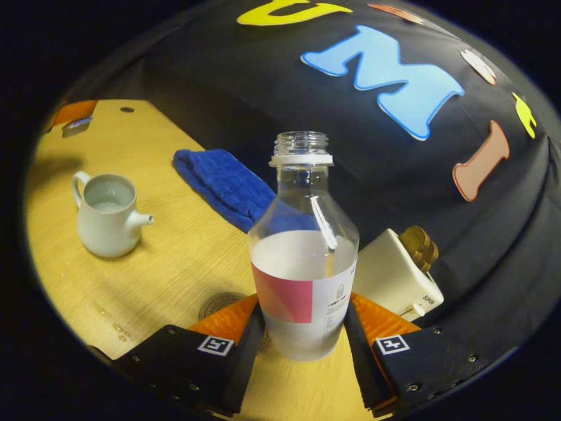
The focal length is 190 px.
For this image, is pixel x=183, y=293 less than 80 mm away from the camera? Answer yes or no. -> no
What is the direct line distance between pixel x=155, y=158 and pixel x=183, y=293 in mm? -> 308
Which is further off, pixel x=155, y=158 or pixel x=274, y=242? -> pixel x=155, y=158
Is it pixel x=300, y=320 or pixel x=182, y=293 that's closer to the camera? -> pixel x=300, y=320
Measure pixel x=274, y=242 to pixel x=320, y=284, straight line. In mm, please. -> 29
